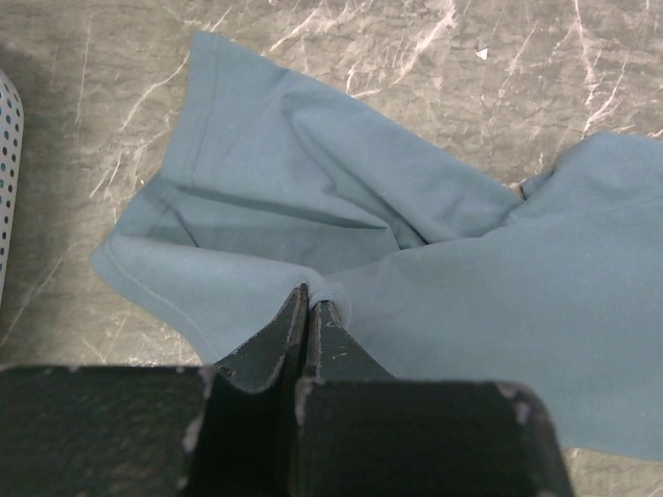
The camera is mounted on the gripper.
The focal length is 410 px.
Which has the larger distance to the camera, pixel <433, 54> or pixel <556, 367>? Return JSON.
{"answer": "pixel <433, 54>"}
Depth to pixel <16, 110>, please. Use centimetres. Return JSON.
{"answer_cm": 28.4}
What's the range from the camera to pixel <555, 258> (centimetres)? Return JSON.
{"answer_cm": 28.7}
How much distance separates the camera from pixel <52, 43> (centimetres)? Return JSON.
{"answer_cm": 31.2}
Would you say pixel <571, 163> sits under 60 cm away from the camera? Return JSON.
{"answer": true}
